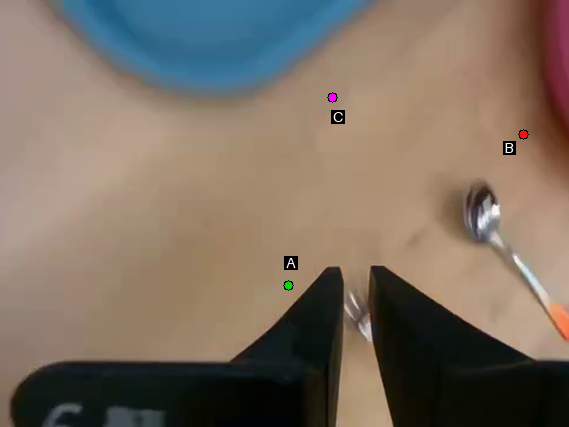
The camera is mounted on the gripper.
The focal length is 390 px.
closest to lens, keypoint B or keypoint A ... keypoint A
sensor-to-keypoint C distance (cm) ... 23.4
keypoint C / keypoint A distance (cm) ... 11.7
